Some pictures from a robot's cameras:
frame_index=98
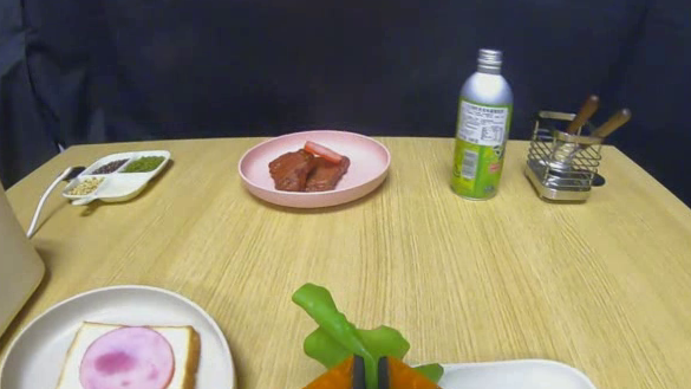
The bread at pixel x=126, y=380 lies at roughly 8.0 inches from the camera.
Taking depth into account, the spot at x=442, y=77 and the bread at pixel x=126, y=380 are 27.9 inches apart.
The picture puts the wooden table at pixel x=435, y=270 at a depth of 14.2 inches.
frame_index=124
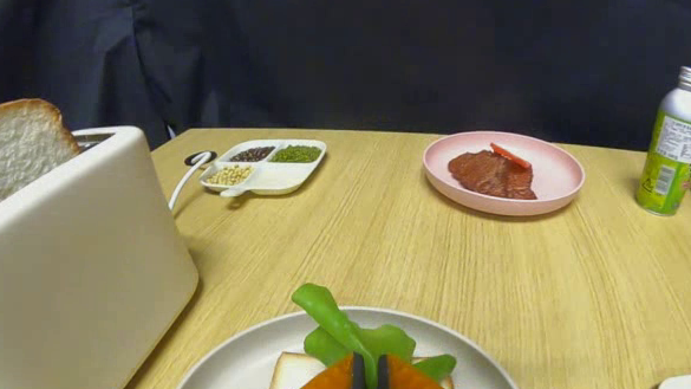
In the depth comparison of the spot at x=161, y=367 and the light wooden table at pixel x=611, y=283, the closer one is the spot at x=161, y=367.
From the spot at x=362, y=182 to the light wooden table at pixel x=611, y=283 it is 13.2 inches.
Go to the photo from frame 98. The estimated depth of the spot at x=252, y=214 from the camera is 18.5 inches.
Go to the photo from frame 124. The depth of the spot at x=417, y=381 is 4.5 inches.
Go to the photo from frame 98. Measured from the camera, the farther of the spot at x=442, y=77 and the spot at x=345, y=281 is the spot at x=442, y=77.
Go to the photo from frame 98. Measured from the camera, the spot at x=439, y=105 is 28.5 inches away.
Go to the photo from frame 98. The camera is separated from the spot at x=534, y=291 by 12.6 inches.
